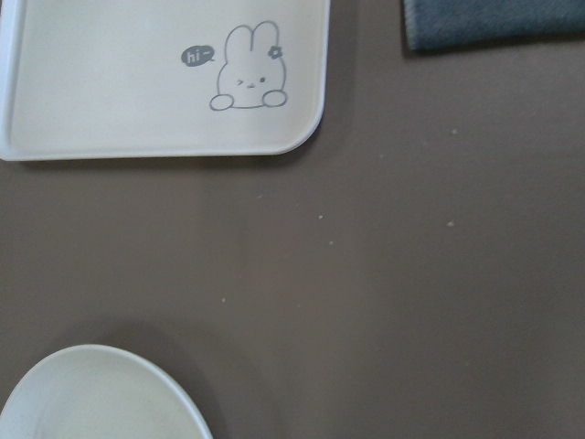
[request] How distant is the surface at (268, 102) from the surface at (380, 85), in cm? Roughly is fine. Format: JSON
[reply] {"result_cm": 8}
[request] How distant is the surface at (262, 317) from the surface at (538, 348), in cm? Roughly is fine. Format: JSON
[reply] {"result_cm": 16}
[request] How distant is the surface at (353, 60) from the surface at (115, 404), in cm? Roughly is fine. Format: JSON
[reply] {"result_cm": 30}
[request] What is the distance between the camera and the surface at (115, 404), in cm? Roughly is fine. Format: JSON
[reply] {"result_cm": 31}
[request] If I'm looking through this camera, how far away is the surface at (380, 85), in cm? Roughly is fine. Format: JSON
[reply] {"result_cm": 27}
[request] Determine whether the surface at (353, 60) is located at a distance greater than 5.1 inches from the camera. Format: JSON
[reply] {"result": true}
